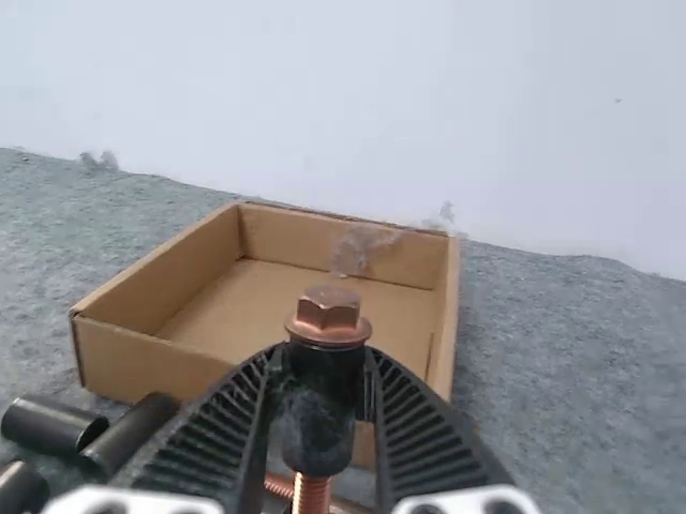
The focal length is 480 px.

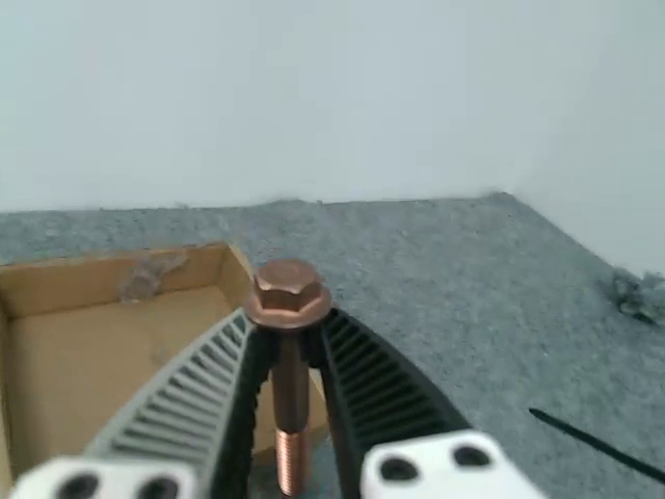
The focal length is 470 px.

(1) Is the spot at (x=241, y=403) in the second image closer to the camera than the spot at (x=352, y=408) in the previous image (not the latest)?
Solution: yes
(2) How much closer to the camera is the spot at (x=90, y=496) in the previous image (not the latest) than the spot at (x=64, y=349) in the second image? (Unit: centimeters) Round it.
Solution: 23 centimetres
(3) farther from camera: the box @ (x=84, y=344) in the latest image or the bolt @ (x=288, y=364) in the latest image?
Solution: the box
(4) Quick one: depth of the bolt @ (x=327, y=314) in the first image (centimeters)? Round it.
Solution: 11 centimetres
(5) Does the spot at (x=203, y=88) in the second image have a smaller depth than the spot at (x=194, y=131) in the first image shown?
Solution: yes
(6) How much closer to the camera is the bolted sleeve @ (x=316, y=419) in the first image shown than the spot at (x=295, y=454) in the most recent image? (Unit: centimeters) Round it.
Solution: 3 centimetres
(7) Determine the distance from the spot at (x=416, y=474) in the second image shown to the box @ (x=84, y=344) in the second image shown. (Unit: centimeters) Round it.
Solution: 29 centimetres
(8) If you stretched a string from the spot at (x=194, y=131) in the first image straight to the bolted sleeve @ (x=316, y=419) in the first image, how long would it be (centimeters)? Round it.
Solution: 45 centimetres
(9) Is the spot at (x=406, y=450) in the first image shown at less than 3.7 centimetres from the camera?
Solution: no
